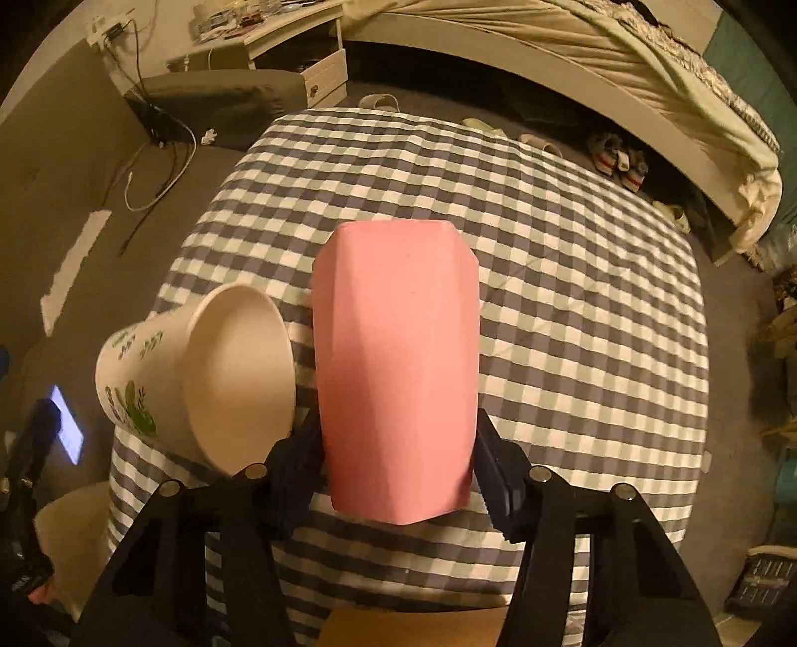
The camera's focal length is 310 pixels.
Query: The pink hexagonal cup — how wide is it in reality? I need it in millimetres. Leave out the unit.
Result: 53
